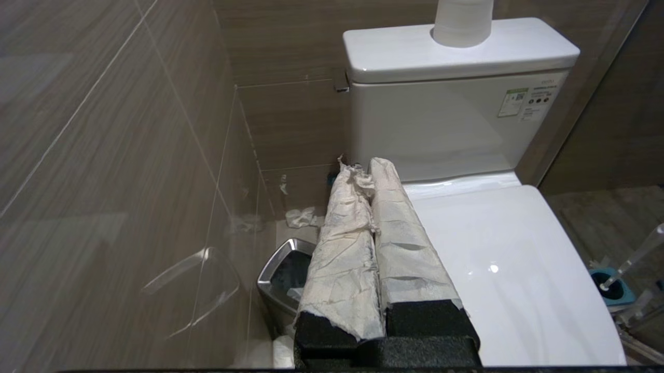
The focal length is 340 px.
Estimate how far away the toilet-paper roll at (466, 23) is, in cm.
64.9
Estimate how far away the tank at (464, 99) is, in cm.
67.8
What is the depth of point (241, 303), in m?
0.740
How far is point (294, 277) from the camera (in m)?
0.922
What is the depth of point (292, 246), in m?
0.889
